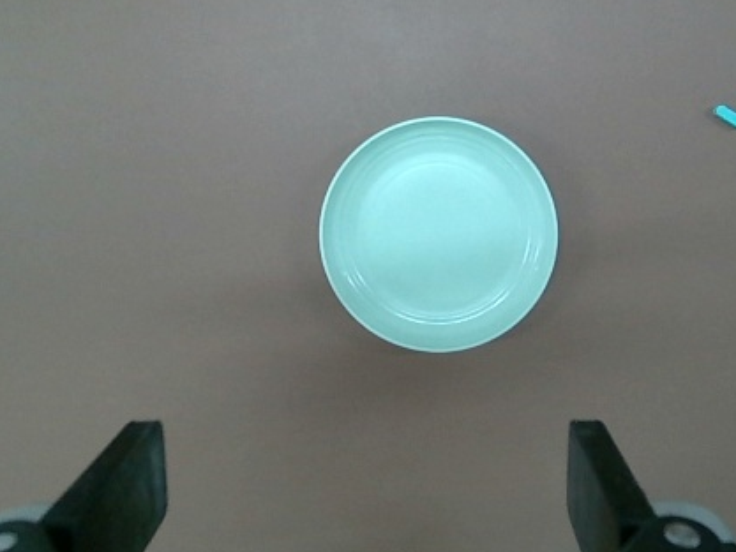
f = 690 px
Q: Would the hand remain short of the green plate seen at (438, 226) following a 30 cm forward move along its axis? Reply YES or NO.
A: YES.
Q: The green plate is on the left or the right of the end effector?
A: Pretty sure it's right.
